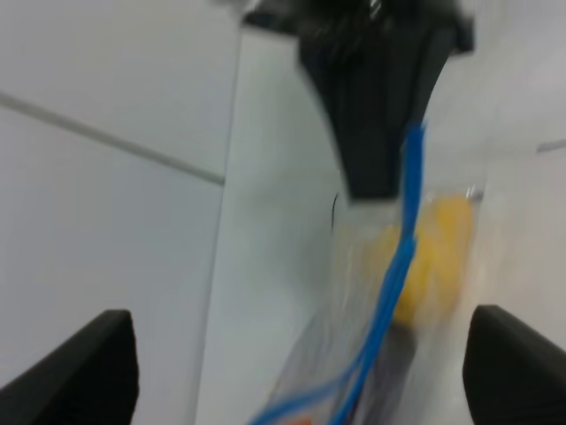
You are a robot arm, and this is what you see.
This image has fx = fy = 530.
1. Depth of the pear at [439, 248] from the viewer?
A) 15.1in B) 25.6in C) 43.3in D) 73.4in
A
2. How far do you reckon the pear at [439, 248] is from the point at [378, 65]?
A) 4.0in B) 7.0in C) 12.3in D) 21.5in
B
3. Which is farther out, the point at [88, 336] or the point at [105, 206]?
A) the point at [88, 336] B) the point at [105, 206]
B
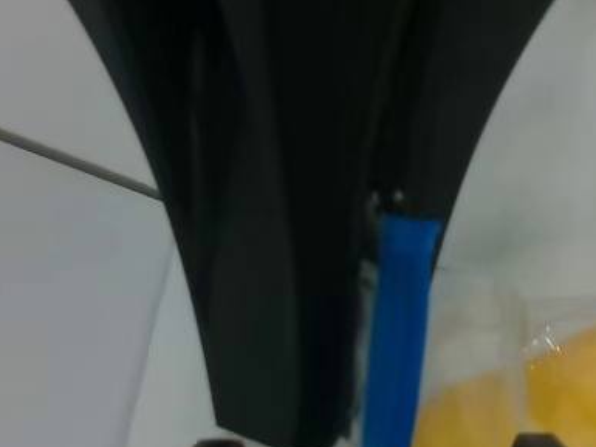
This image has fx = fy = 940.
4. Depth of the point at [188, 365] from the viewer?
A) 14.5in B) 20.9in
B
5. How far do you reckon the point at [2, 102] is from the point at [308, 339]?
A) 53.3in B) 90.6in C) 18.4in D) 31.3in
C
6. Which is farther out, the point at [205, 192] or the point at [2, 102]?
A) the point at [205, 192] B) the point at [2, 102]
B
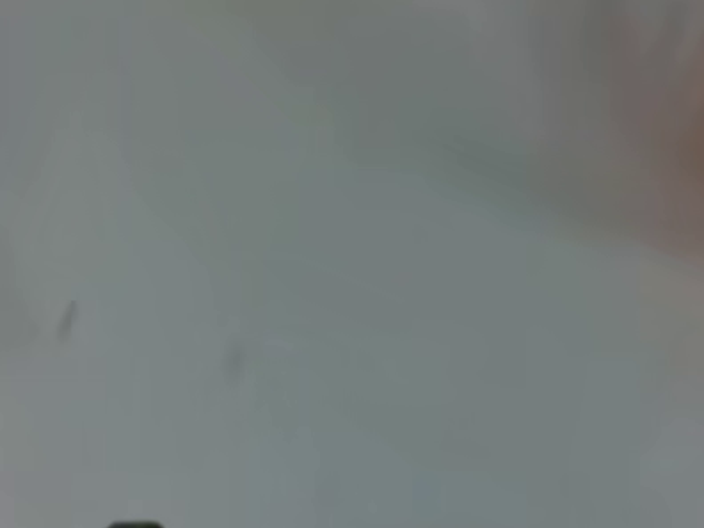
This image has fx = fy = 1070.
7. Depth of the point at [550, 411] from the viewer?
A) 1.6in B) 3.1in C) 6.1in D) 0.8in
C
8. How far do you reckon the point at [47, 265] is from the point at [136, 214]?
A) 2.5in B) 1.2in C) 0.6in
C
